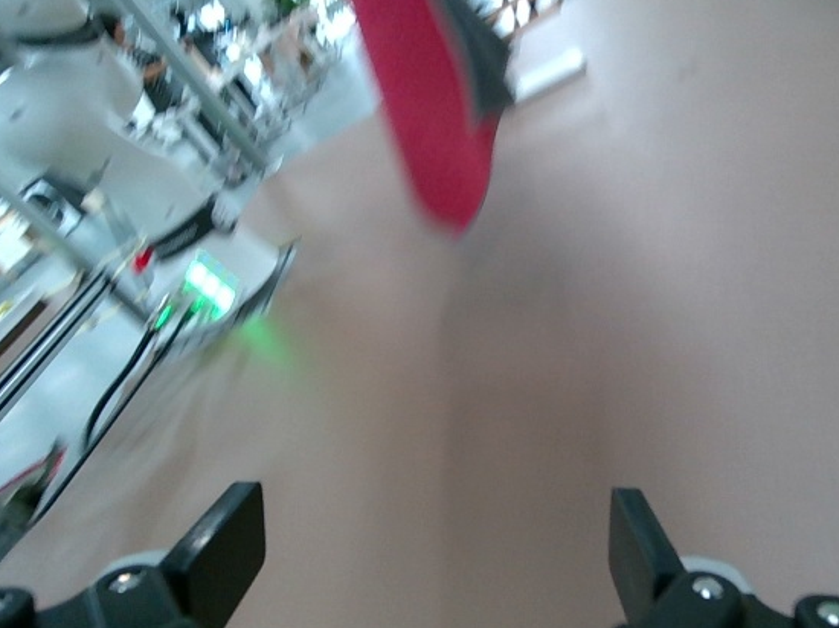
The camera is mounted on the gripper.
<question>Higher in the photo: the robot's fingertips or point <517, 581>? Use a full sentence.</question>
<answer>In the photo, the robot's fingertips appear higher than point <517, 581>.</answer>
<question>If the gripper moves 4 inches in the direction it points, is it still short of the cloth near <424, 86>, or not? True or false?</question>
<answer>True.</answer>
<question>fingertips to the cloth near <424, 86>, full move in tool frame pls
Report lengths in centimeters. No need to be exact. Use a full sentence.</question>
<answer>Measured from the fingertips in gripper coordinates, the cloth near <424, 86> lies 2 centimeters to the left, 16 centimeters up and 21 centimeters forward.</answer>
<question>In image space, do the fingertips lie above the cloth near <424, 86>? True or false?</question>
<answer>False.</answer>
